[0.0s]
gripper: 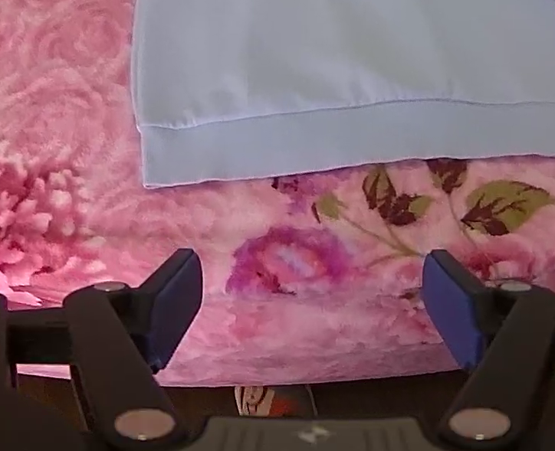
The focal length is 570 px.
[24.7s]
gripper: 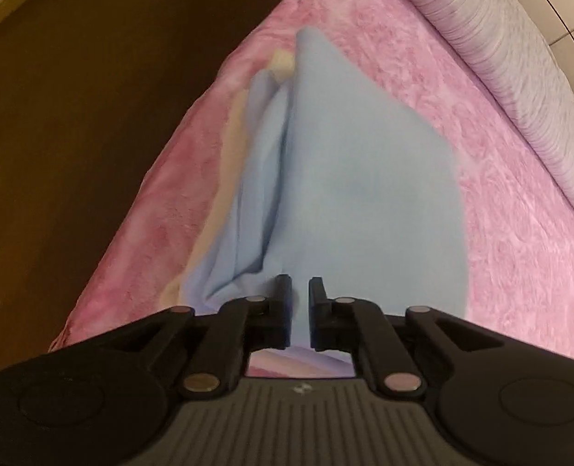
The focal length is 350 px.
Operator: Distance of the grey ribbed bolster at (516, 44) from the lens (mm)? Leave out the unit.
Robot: 569
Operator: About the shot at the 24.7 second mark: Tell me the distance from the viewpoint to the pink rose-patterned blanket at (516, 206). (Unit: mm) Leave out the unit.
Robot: 535
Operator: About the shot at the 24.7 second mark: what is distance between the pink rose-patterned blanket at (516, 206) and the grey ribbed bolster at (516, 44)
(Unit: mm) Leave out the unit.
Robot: 385
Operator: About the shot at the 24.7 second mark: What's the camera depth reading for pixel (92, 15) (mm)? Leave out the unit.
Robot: 777
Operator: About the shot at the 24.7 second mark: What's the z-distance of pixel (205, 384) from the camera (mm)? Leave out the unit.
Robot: 67
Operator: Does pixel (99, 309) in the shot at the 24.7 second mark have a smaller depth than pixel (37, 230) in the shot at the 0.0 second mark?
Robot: yes
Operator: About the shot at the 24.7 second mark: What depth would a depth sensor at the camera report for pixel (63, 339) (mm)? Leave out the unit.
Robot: 199
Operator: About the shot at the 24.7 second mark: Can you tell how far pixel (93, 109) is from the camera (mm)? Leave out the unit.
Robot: 768
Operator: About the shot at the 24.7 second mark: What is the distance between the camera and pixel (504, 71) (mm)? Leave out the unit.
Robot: 561
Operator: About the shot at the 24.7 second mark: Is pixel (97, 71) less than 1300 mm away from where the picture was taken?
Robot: yes
